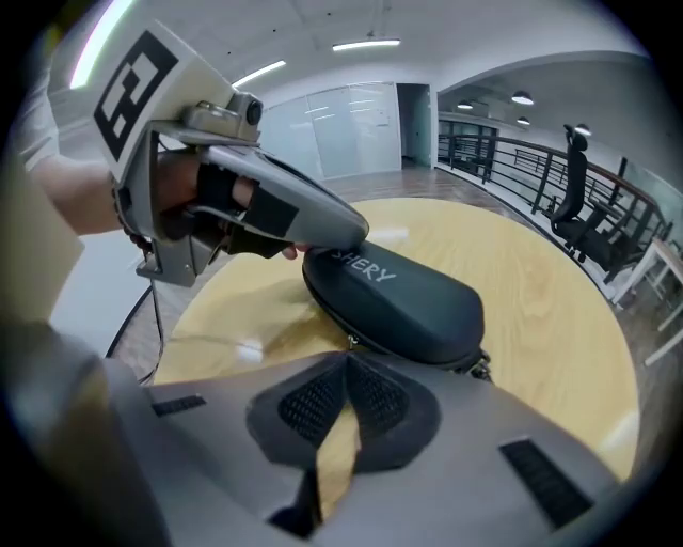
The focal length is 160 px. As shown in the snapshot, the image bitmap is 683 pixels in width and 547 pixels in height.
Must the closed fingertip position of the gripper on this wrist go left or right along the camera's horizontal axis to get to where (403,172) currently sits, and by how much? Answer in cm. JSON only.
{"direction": "right", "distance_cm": 149.2}

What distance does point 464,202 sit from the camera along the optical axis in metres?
1.928

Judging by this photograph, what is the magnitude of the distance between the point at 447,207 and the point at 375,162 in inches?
177.86

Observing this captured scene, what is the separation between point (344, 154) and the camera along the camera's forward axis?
370.4 centimetres

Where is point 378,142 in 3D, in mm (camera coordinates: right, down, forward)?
(821, -3244, 3448)

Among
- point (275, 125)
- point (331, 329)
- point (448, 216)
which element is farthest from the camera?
point (275, 125)

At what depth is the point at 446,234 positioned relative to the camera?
20.7 centimetres

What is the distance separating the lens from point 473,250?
0.175 metres

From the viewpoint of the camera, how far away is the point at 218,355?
13.0 centimetres

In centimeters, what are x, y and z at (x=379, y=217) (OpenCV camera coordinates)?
(5.9, -9.4, 27.6)

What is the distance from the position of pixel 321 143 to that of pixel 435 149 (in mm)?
3034

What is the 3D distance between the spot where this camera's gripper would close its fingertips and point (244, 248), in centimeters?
10.4

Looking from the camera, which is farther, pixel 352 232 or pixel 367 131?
pixel 367 131

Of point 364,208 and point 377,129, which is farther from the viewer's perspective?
point 377,129

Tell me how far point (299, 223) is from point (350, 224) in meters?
0.033

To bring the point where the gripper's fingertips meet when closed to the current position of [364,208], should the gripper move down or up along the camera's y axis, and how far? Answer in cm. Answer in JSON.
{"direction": "up", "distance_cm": 17.7}

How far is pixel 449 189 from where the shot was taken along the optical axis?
237.5 cm

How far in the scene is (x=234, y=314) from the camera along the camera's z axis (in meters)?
0.166

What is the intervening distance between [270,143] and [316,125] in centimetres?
135.5

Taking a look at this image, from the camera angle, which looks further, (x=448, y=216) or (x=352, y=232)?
(x=448, y=216)

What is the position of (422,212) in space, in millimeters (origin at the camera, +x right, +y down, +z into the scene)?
(137, -105, 267)

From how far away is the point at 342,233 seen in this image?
0.106 metres

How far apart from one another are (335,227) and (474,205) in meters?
2.640

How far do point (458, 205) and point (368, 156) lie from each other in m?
4.491

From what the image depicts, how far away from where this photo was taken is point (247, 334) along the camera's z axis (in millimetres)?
145

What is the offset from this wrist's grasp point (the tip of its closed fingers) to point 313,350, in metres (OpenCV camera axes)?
(-0.021, 0.016, 0.021)

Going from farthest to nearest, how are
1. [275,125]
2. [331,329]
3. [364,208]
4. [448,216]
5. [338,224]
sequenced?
[275,125] → [364,208] → [448,216] → [331,329] → [338,224]
